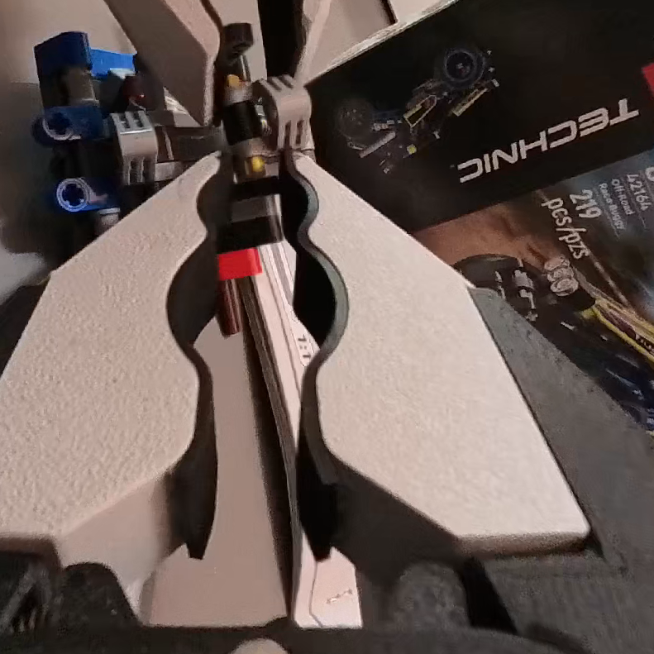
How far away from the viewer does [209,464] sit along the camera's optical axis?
79 millimetres

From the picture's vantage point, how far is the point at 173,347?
0.084 meters

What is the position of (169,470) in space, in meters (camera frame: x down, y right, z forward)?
(0.014, -0.017, 0.071)

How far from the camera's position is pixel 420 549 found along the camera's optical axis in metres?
0.071

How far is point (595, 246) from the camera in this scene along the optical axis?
0.238 m

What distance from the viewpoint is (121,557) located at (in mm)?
72

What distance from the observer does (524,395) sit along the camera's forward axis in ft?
0.274

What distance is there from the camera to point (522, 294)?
0.844ft

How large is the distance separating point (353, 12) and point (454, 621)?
0.334 metres

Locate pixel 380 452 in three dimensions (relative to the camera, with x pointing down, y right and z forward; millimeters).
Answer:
(12, 5, 76)

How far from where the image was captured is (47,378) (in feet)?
0.258

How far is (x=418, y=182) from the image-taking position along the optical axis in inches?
9.65

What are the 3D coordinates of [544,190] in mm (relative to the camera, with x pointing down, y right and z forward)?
(-49, 73, 231)
